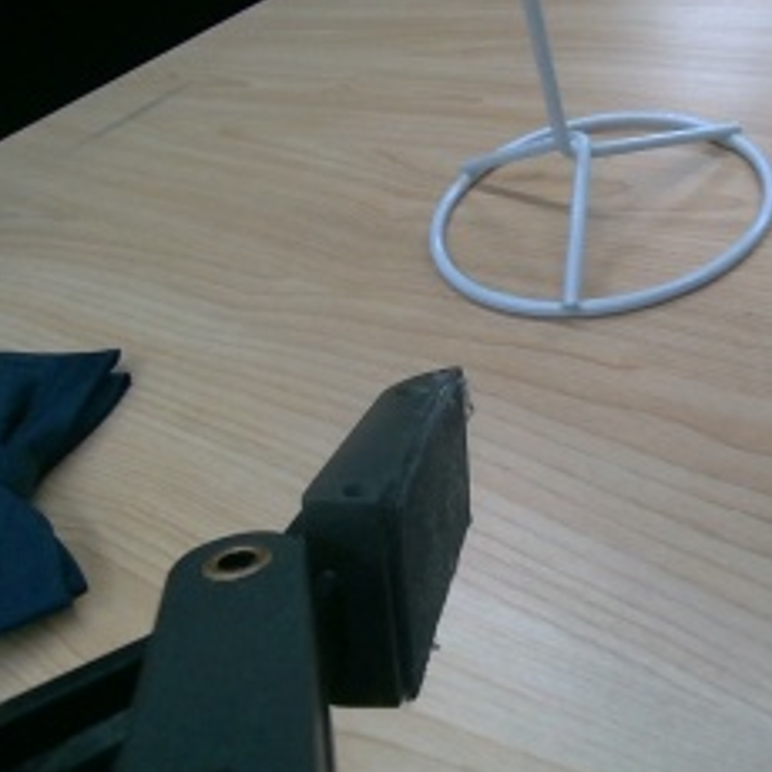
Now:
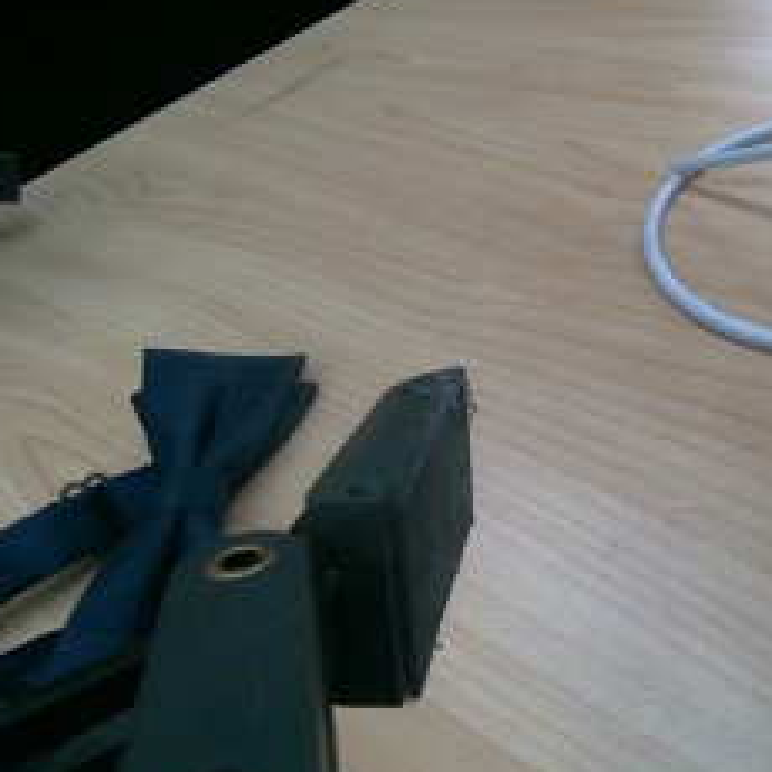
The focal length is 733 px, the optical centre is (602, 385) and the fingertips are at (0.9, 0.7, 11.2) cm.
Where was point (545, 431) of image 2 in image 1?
[327, 396]
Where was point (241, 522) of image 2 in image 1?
[52, 496]
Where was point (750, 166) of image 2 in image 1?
[524, 163]
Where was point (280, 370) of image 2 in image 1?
[92, 364]
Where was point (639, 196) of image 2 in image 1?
[434, 195]
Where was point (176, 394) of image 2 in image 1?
out of view
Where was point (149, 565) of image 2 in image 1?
out of view
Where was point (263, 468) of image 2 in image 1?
[76, 448]
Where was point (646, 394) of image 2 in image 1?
[415, 359]
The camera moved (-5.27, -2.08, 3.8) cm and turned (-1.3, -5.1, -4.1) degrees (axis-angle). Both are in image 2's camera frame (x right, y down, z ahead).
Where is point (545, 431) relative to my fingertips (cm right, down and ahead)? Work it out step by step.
In image 1: (327, 396)
Lens distortion: small
With the camera's turn undone = (327, 396) rotated by (1.3, 5.1, 4.1) degrees = (400, 362)
Disparity in x = 400 - 545 = -145 px
Pixels from centre = 400 - 602 = -202 px
Depth = (focal length * move right - pixels from centre * move ahead) / disparity = (733 * (-5.27) - (-202) * 3.8) / (-145) = (-3862.91 - (-767.6)) / (-145) = -3095.31 / (-145) = 21.3 cm
Right of the camera = (x - centre x) * depth / focal length = (545 - 602) * 21.3 / 733 = -1.7 cm
Down from the camera = (y - centre y) * depth / focal length = (431 - 385) * 21.3 / 733 = 1.3 cm
From the fingertips = (right, down, depth) - fingertips = (-1.7, 1.3, 21.3) - (0.9, 0.7, 11.2) = (-2.6, 0.6, 10.1) cm
Would closing now pinch that exact spot? no
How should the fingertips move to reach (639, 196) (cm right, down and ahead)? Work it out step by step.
In image 1: (434, 195)
Lens distortion: small
With the camera's turn undone = (434, 195) rotated by (1.3, 5.1, 4.1) degrees = (515, 171)
Disparity in x = 515 - 639 = -124 px
Pixels from centre = 515 - 602 = -87 px
Depth = (focal length * move right - pixels from centre * move ahead) / disparity = (733 * (-5.27) - (-87) * 3.8) / (-124) = (-3862.91 - (-330.6)) / (-124) = -3532.31 / (-124) = 28.5 cm
Right of the camera = (x - centre x) * depth / focal length = (639 - 602) * 28.5 / 733 = 1.4 cm
Down from the camera = (y - centre y) * depth / focal length = (196 - 385) * 28.5 / 733 = -7.3 cm
From the fingertips = (right, down, depth) - fingertips = (1.4, -7.3, 28.5) - (0.9, 0.7, 11.2) = (0.5, -8.0, 17.3) cm
Would closing now pinch that exact spot? no
